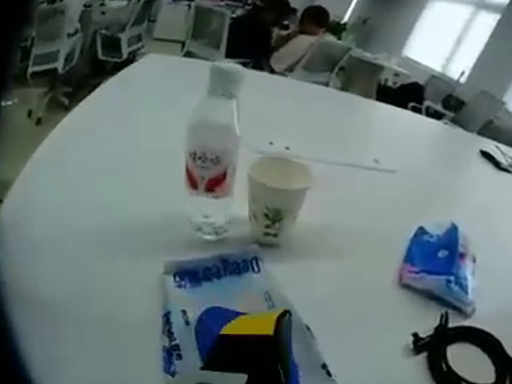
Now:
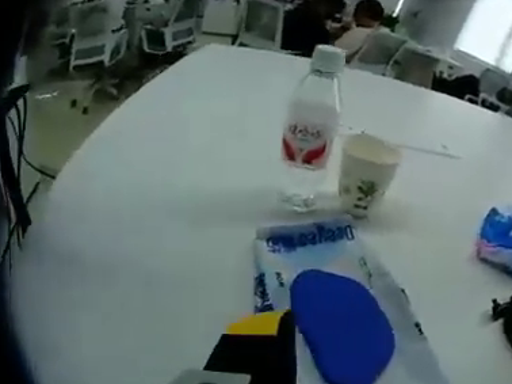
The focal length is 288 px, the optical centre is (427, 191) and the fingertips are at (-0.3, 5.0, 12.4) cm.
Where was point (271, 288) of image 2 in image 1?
[177, 327]
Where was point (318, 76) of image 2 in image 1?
[218, 98]
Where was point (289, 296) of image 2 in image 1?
[194, 335]
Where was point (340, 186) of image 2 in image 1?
[250, 212]
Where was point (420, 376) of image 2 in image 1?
out of view
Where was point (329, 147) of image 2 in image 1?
[232, 172]
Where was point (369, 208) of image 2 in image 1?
[279, 235]
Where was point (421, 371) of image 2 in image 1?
out of view
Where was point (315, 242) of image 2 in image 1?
[220, 276]
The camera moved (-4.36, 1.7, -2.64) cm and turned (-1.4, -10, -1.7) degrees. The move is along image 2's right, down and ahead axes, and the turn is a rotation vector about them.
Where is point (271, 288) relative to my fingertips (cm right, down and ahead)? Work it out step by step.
Match in image 1: (177, 327)
Lens distortion: too large to triangulate
Depth by eye: about 20.1 cm
Right of the camera: about -12.8 cm
Down from the camera: about 8.0 cm
From the fingertips = (right, down, depth) - fingertips = (-12.8, 8.0, 20.1) - (-0.3, 5.0, 12.4) = (-12.5, 3.0, 7.7) cm
Between the fingers? no
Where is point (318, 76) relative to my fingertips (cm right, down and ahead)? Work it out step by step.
Match in image 1: (218, 98)
Lens distortion: too large to triangulate
Depth by eye: about 23.3 cm
Right of the camera: about -9.9 cm
Down from the camera: about -10.4 cm
From the fingertips = (right, down, depth) - fingertips = (-9.9, -10.4, 23.3) - (-0.3, 5.0, 12.4) = (-9.6, -15.4, 10.9) cm
Between the fingers? no
